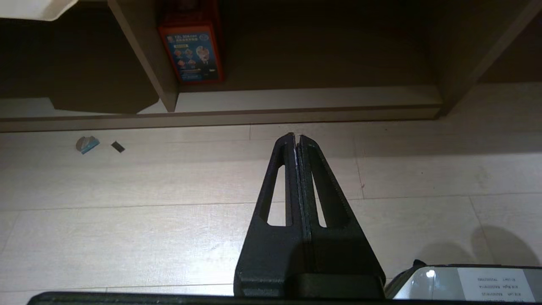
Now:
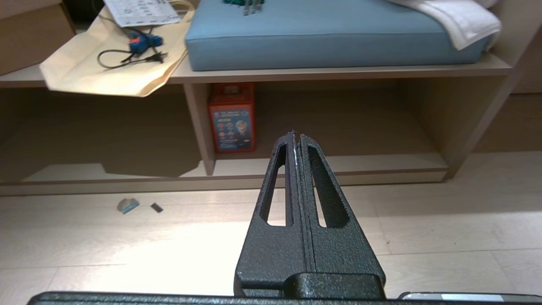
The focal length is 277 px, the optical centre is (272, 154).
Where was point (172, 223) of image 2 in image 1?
[137, 163]
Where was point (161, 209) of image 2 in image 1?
[123, 148]
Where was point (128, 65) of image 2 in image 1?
out of view
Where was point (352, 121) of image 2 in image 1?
[341, 44]
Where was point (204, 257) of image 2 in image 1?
[169, 200]
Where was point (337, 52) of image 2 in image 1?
out of view
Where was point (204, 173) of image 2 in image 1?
[165, 110]
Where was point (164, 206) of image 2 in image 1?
[125, 145]
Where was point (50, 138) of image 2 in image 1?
out of view
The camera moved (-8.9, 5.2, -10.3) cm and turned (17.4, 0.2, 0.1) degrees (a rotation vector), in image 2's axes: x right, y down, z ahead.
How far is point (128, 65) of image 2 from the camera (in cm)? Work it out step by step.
Same point in image 1: out of view, so can't triangulate
Estimated depth ≈ 67.7 cm
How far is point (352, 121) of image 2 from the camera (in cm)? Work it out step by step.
Same point in image 1: (341, 44)
Lens distortion: small
Corrected for the turn = (341, 44) rotated by (-17.4, -0.2, -0.1) degrees = (335, 133)
Shift in x = 335 − 352 = -17 px
Pixels from centre = 335 − 272 = 63 px
Depth = (focal length × move right − pixels from centre × move ahead) / shift = (277 × (-8.9) − 63 × (-10.3)) / (-17) = (-2465.3 − (-648.9)) / (-17) = -1816.4 / (-17) = 106.8 cm
